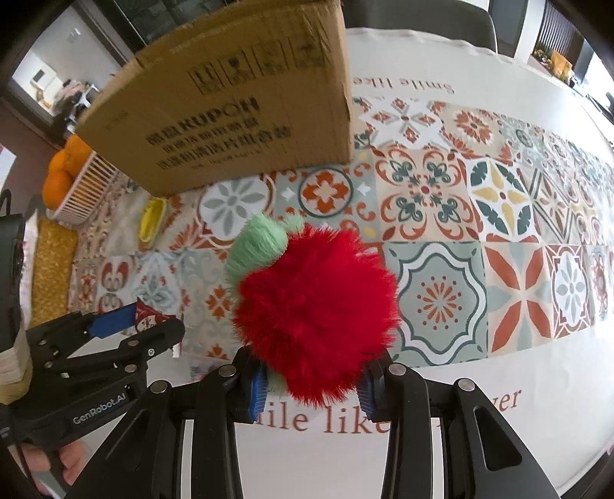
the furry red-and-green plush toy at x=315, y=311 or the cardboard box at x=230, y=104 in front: the furry red-and-green plush toy
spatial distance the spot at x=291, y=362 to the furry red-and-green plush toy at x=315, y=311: 1.9 cm
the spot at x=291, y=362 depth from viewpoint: 7.2 cm
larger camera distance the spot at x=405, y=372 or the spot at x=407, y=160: the spot at x=407, y=160
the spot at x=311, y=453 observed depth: 14.9 cm
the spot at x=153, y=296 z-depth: 21.1 cm
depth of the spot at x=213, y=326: 19.1 cm
